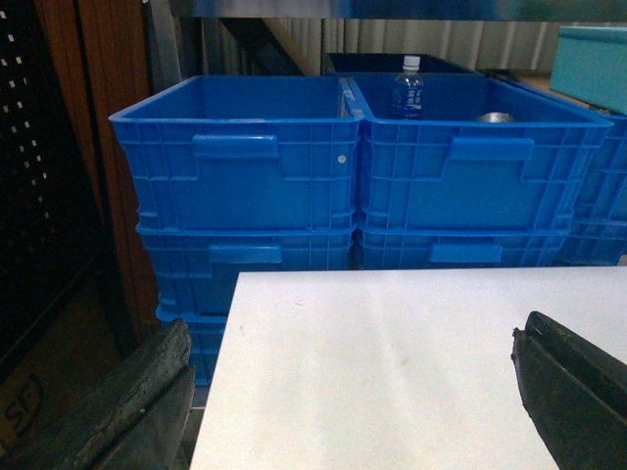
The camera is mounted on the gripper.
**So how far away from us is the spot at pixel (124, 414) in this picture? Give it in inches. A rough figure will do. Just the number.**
3

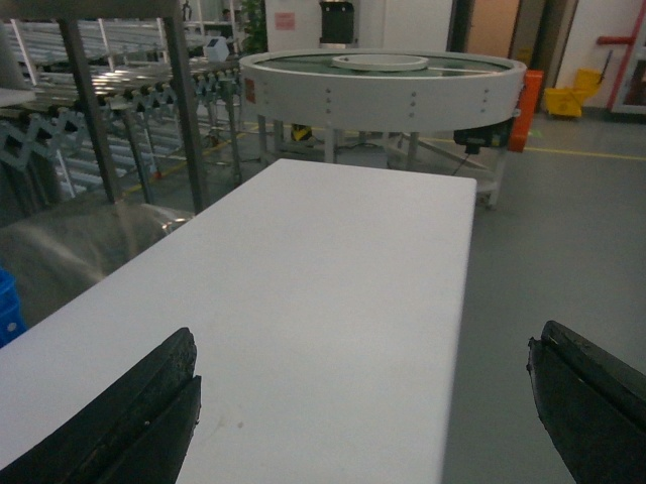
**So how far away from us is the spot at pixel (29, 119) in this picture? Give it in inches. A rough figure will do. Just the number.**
54

